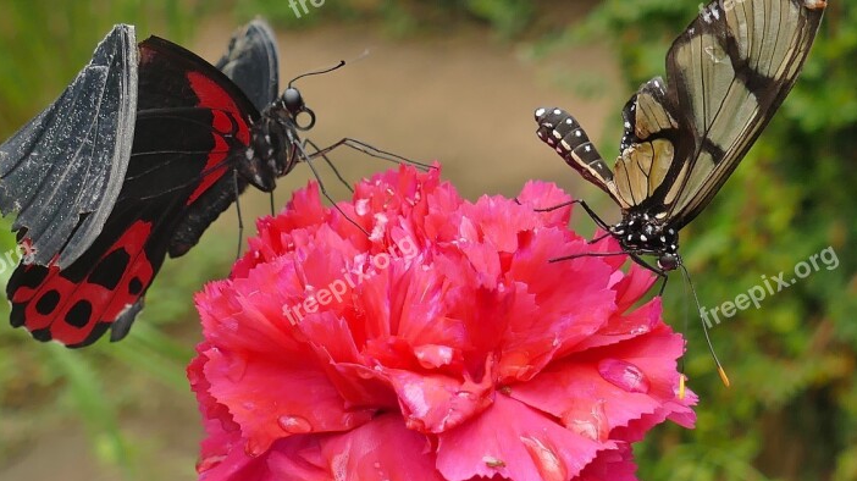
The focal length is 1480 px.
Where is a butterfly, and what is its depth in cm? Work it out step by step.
Pixel: (137, 173)
Endpoints: (12, 325), (271, 32)
Size in the image = √((271 − 12)² + (325 − 32)²) = 391 px
True size ≈ 7.3 cm
Distance from the camera = focal length × true size ÷ size in the image = 1480 × 7.3 ÷ 391 = 27.6 cm
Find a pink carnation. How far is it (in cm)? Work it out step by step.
Pixel: (425, 387)
Endpoints: (202, 405), (674, 369)
Size in the image = √((674 − 202)² + (405 − 369)²) = 473 px
True size ≈ 7.0 cm
Distance from the camera = focal length × true size ÷ size in the image = 1480 × 7.0 ÷ 473 = 21.9 cm
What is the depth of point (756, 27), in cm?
22.9
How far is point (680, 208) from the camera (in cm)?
24.9
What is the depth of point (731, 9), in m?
0.229
